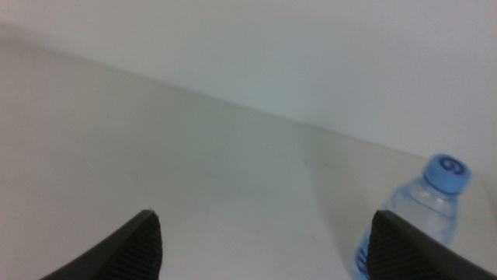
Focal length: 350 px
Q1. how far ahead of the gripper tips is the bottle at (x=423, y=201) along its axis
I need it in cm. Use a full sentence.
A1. To be level with the bottle at (x=423, y=201), the gripper must still advance 15.1 cm.

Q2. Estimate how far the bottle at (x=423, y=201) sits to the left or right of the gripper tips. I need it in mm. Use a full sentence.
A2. The left-right offset of the bottle at (x=423, y=201) with respect to the end effector is 134 mm to the right.

